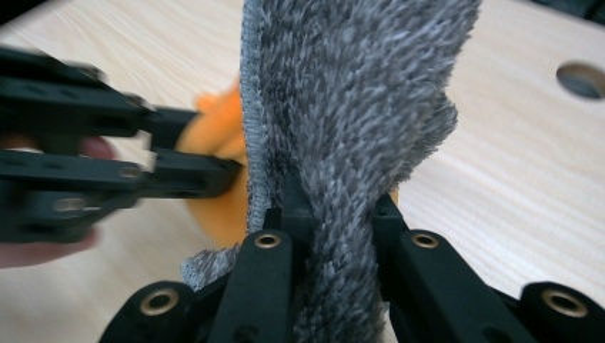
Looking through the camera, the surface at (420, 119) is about 3.0 inches away.
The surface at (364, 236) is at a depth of 3.1 inches.
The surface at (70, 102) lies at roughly 5.6 inches from the camera.
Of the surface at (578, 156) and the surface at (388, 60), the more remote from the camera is the surface at (578, 156).
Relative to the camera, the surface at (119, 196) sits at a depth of 5.3 inches.
